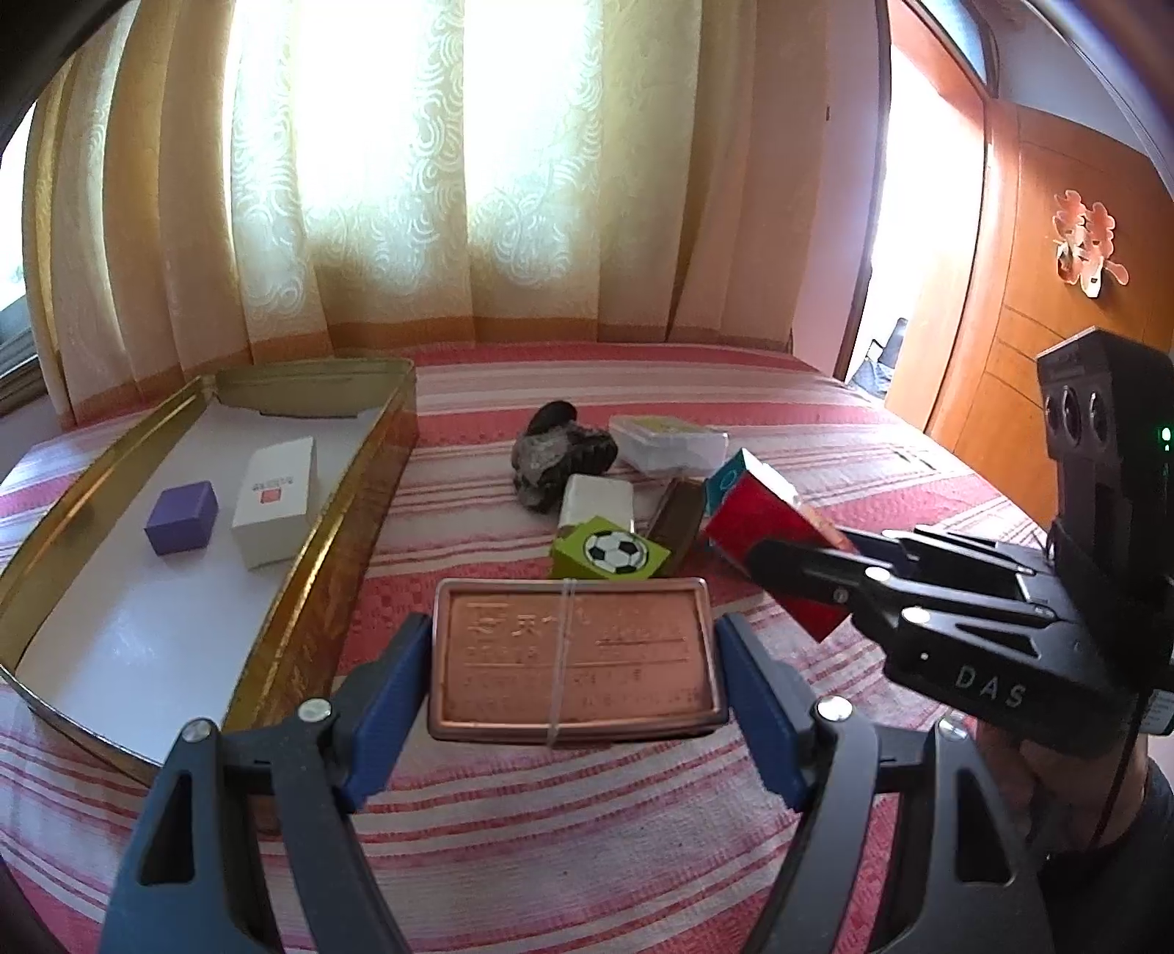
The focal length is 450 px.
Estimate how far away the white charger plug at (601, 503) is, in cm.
23.1
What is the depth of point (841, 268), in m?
0.669
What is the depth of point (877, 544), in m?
0.141
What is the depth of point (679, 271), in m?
0.515
